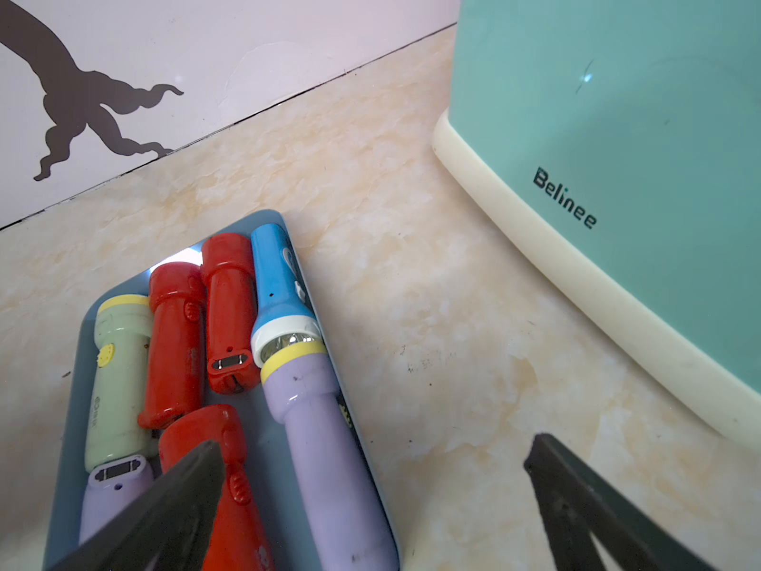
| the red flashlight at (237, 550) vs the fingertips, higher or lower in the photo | Lower. |
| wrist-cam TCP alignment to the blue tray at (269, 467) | Left by 7.4 cm and down by 11.7 cm. |
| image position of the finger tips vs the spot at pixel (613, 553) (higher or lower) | Higher. |
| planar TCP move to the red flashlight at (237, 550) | Left by 7.3 cm and down by 10.5 cm. |
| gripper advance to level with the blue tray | 7.6 cm. |
